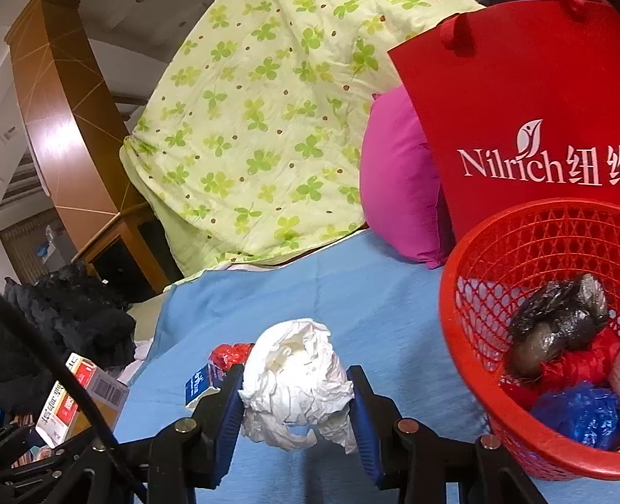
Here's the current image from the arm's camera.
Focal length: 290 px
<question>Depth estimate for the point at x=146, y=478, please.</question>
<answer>roughly 51mm</answer>
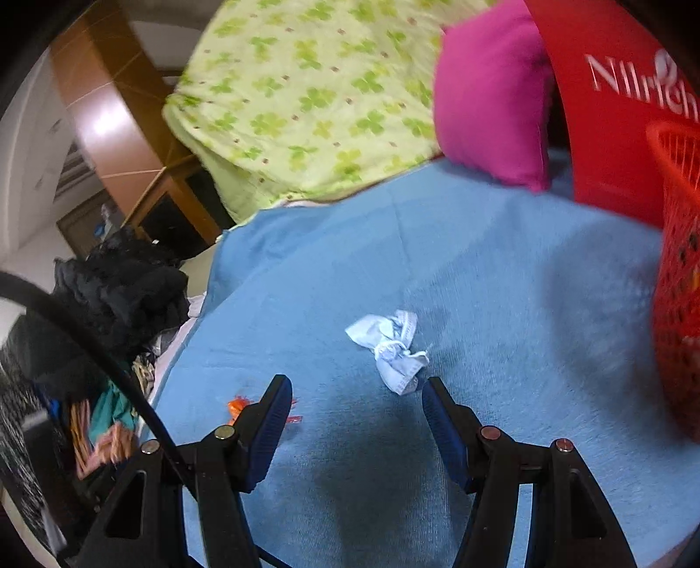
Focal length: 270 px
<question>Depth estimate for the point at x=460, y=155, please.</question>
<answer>roughly 446mm</answer>
